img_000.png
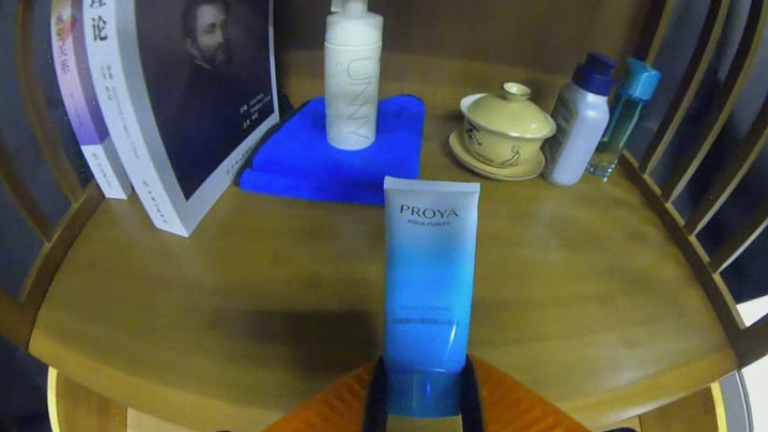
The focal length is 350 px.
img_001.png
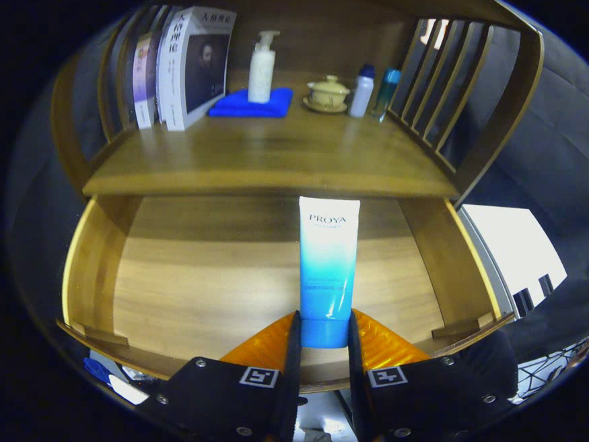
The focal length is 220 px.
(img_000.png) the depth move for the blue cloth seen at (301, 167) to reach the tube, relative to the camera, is closer
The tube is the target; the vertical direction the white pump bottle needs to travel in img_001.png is down.
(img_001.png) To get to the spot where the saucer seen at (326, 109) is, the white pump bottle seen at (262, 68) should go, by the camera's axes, 11 centimeters right, 7 centimeters down and 8 centimeters forward.
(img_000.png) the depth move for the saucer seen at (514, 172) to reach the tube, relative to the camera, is closer
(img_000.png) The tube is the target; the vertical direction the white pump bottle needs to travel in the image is down.
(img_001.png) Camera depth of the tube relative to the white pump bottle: closer.
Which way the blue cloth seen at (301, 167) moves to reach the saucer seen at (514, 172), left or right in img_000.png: right.
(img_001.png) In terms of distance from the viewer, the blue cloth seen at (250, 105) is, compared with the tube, farther.
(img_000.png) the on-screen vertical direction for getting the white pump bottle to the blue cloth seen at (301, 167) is down
